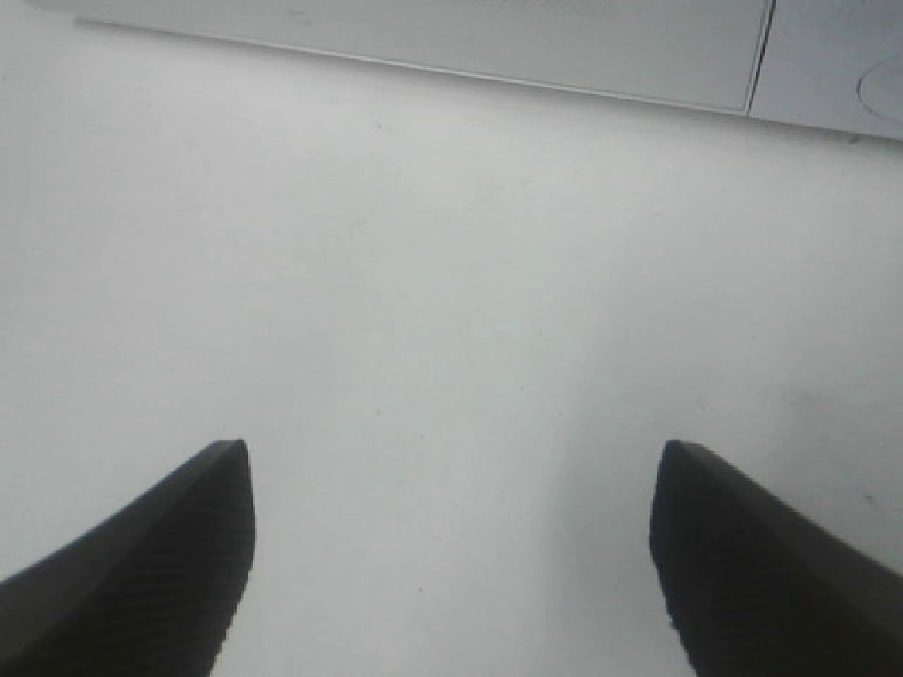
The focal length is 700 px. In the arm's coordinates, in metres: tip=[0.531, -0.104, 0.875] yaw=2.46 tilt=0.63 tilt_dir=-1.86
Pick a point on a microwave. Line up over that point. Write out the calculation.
Microwave: pixel (800, 62)
Spot straight below the gripper: (544, 479)
Gap right in the image ~ 0.085 m
Gap up in the image ~ 0.123 m
Image right, in the arm's axes = (cos(yaw), sin(yaw)) = (cos(2.46), sin(2.46)) = (-0.777, 0.630)
Image up, in the arm's axes = (-sin(yaw), cos(yaw)) = (-0.630, -0.777)
Move = gap right * image right + gap up * image up = 0.085 * (-0.777, 0.630) + 0.123 * (-0.630, -0.777) = (-0.144, -0.042) m
New position = tip + move = (0.531, -0.104) + (-0.144, -0.042) = (0.387, -0.146) m
Length of the move = sqrt((-0.144)**2 + (-0.042)**2) = 0.150 m
Lined up before moving (within 0.02 m)? 0.150 >= 0.02, so no
